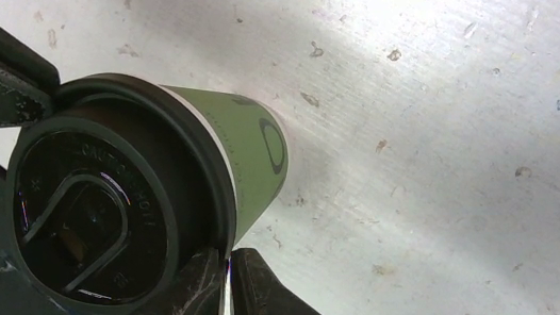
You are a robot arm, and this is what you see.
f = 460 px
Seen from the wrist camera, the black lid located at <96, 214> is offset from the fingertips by 1.7 in to the left.
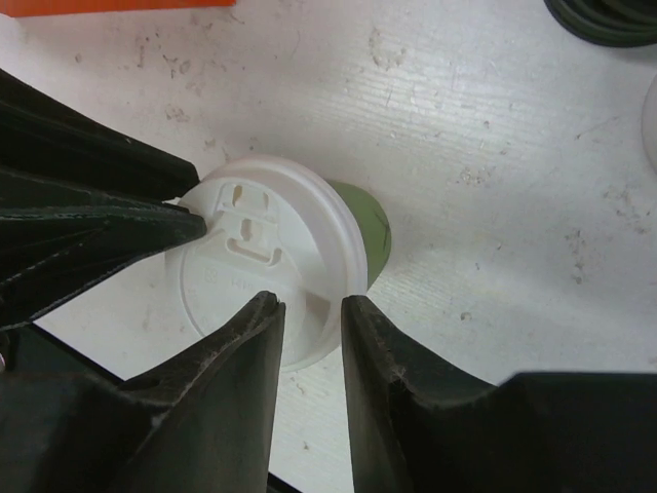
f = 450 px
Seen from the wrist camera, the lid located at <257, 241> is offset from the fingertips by 0.8 in to the left.
